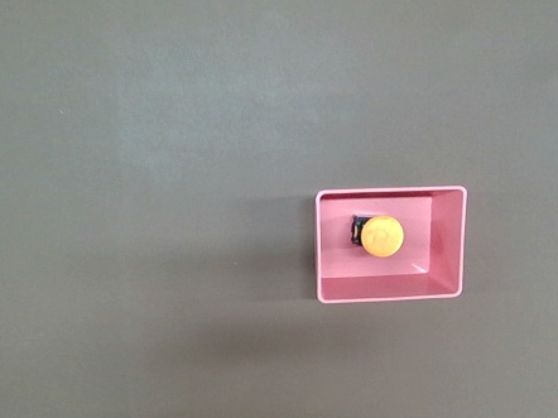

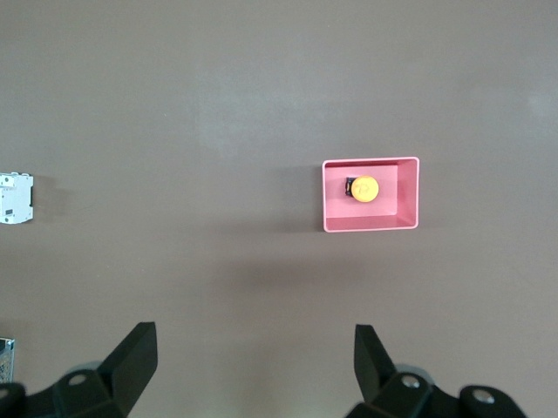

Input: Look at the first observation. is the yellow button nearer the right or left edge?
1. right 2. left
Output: 1
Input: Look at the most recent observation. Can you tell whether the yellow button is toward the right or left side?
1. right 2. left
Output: 1
